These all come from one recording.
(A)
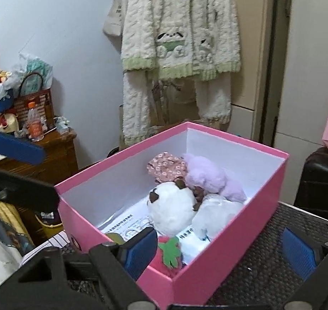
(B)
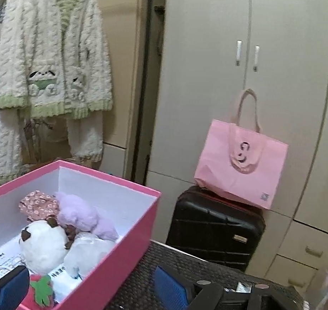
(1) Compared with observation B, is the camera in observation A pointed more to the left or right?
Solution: left
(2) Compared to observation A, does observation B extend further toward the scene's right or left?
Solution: right
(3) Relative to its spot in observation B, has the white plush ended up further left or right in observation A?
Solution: right
